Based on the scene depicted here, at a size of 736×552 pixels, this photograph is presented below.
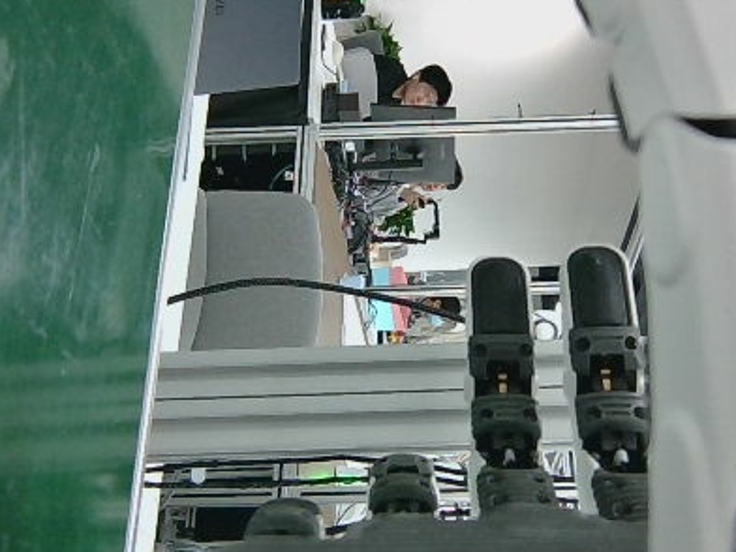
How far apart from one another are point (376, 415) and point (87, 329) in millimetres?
226

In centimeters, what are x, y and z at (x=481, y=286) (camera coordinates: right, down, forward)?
(3.3, 0.3, 25.0)

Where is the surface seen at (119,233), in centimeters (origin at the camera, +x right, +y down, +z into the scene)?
(-9.5, -1.6, 34.2)

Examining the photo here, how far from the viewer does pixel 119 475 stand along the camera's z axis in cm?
33.9

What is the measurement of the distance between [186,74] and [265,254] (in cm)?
145.0

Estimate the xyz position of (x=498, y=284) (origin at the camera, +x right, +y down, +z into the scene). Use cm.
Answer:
(3.7, 0.2, 24.8)

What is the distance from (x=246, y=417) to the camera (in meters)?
0.51

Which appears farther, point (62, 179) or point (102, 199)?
point (102, 199)

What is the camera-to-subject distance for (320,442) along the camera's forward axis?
49.9 cm

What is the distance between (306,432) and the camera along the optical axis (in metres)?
0.50

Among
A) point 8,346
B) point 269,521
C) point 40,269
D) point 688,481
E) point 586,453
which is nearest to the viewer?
point 688,481

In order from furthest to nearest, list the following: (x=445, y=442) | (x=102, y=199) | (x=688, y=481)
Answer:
1. (x=445, y=442)
2. (x=102, y=199)
3. (x=688, y=481)

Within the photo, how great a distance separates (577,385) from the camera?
0.23 metres

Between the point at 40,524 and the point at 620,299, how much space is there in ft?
0.61

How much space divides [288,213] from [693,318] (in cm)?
185.4

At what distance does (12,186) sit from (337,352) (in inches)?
11.26

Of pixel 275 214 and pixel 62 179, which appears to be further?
pixel 275 214

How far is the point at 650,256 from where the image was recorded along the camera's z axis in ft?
0.34

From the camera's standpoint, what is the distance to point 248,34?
45.28 inches

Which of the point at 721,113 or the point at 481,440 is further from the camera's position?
the point at 481,440

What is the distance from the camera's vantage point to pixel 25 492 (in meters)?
0.26

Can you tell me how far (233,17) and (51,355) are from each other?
3.164ft

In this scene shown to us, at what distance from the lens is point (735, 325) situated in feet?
0.30
